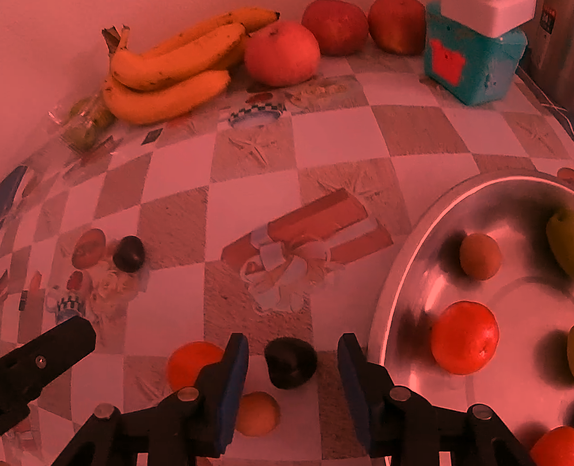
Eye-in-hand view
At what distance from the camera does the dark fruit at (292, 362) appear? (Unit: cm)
12.4
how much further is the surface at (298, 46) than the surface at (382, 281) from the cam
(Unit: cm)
6.4
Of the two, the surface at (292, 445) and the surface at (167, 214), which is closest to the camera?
surface at (292, 445)
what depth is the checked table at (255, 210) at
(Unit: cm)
19.1
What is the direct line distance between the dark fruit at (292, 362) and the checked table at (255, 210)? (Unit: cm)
10.5
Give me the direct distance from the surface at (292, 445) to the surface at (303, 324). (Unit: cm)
6.9
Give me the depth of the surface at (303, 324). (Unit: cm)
15.0
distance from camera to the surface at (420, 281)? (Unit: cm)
13.1
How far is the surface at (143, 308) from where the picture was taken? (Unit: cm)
17.7
